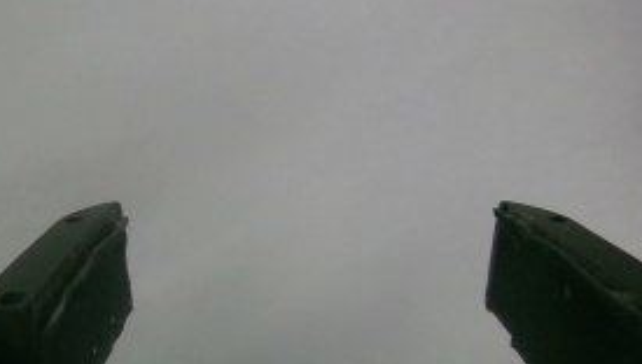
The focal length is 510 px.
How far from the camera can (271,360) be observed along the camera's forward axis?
174mm

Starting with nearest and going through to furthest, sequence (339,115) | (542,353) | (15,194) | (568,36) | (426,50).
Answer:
1. (542,353)
2. (15,194)
3. (339,115)
4. (426,50)
5. (568,36)

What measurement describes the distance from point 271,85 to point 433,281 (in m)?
0.10

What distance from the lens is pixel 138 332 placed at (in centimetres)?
15.8

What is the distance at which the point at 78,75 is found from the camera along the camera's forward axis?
0.17 metres

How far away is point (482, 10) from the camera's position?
0.27 metres

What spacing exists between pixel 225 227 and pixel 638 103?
246 millimetres

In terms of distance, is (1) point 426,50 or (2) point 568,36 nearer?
(1) point 426,50

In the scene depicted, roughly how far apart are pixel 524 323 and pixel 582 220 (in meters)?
0.19

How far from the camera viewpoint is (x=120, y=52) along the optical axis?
7.14 inches

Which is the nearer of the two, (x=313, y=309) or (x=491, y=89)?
(x=313, y=309)

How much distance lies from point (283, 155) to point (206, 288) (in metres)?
0.06

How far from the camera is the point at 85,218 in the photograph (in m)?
0.09

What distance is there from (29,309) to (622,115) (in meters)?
0.31

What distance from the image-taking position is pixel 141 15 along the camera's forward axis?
0.19 metres

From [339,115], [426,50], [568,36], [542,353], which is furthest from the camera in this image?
[568,36]

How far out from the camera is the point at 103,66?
17.7 centimetres

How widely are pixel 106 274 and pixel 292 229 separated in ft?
0.37

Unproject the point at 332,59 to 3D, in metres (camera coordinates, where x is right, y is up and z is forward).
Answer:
(0.004, 0.052, 0.222)

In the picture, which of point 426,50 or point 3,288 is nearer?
point 3,288

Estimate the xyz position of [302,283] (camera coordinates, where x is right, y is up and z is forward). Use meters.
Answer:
(-0.007, -0.038, 0.187)

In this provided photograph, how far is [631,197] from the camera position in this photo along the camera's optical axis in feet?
0.91

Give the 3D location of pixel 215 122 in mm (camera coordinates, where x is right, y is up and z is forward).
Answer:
(-40, 23, 190)
